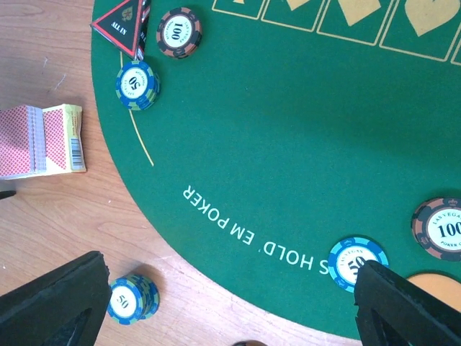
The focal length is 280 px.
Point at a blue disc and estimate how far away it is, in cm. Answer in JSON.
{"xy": [349, 254], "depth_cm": 20.0}
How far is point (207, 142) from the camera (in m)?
0.238
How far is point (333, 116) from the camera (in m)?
0.207
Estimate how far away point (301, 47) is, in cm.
21.4
